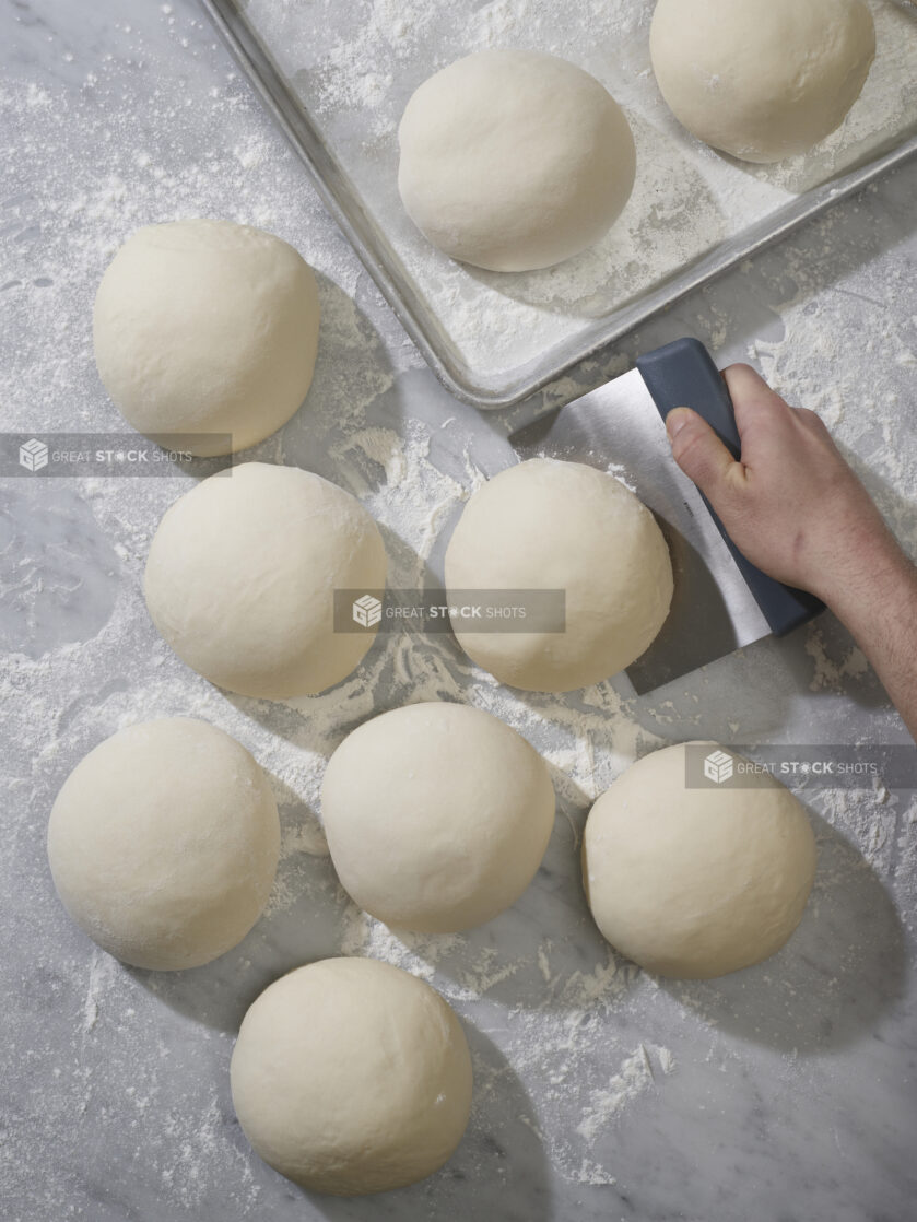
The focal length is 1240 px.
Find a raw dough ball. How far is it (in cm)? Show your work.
Pixel: (165, 845)
Edges: (151, 966), (177, 717)
Size in pixels = sqrt((177 - 151)^2 + (966 - 717)^2) = 250 px
True size ≈ 11.6 cm
Distance from the camera = focal length * true size / size in pixels = 1240 * 11.6 / 250 = 57.5 cm
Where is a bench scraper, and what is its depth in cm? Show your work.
Pixel: (677, 507)
Edges: (620, 378), (732, 649)
Size in pixels = sqrt((732 - 620)^2 + (649 - 378)^2) = 293 px
True size ≈ 14.5 cm
Distance from the camera = focal length * true size / size in pixels = 1240 * 14.5 / 293 = 61.4 cm
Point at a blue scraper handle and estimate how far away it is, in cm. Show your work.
Pixel: (715, 404)
Edges: (669, 343), (791, 627)
Size in pixels = sqrt((791 - 669)^2 + (627 - 343)^2) = 309 px
True size ≈ 14.7 cm
Distance from the camera = focal length * true size / size in pixels = 1240 * 14.7 / 309 = 59.0 cm
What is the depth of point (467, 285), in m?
0.616
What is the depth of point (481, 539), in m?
0.587
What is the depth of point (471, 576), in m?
0.589
